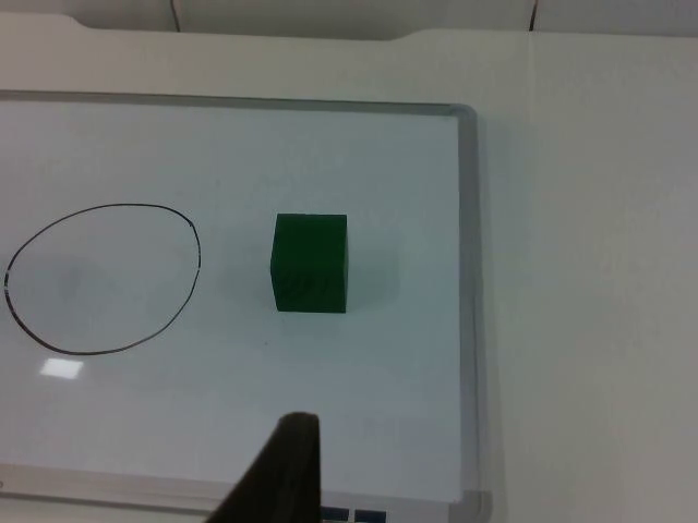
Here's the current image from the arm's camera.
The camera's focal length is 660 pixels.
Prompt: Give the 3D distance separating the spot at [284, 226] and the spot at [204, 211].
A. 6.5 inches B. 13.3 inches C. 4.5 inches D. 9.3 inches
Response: C. 4.5 inches

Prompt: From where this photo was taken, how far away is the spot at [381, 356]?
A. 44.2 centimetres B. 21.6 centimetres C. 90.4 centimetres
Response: A. 44.2 centimetres

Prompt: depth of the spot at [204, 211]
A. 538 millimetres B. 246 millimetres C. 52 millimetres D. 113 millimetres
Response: A. 538 millimetres

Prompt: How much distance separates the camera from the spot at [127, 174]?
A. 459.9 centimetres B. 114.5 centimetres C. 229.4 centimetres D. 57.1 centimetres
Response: D. 57.1 centimetres

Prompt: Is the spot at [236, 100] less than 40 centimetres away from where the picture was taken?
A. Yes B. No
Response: B. No

